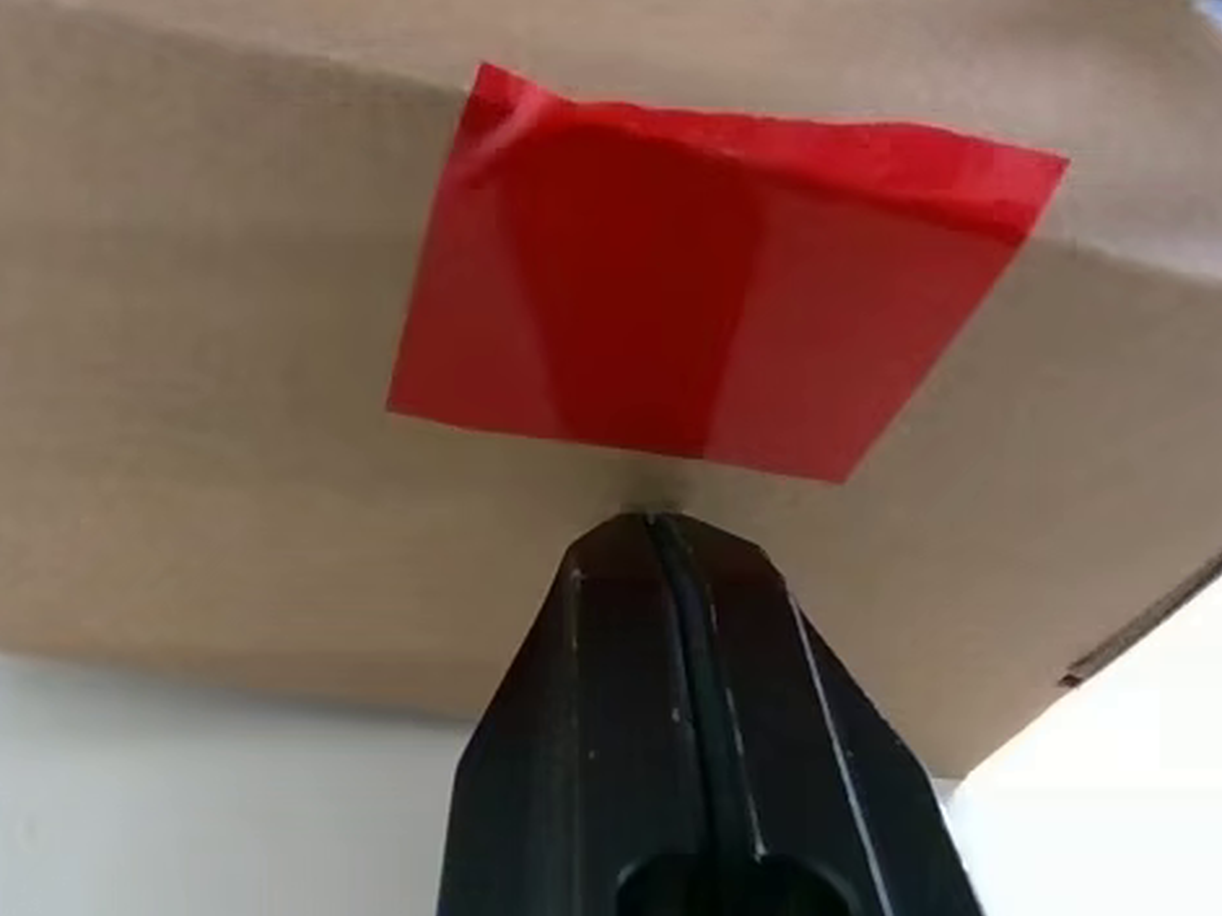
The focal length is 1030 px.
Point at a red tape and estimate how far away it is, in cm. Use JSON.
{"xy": [722, 286], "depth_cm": 7.3}
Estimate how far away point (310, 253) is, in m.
0.071
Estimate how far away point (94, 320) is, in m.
0.075
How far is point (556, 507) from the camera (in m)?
0.090
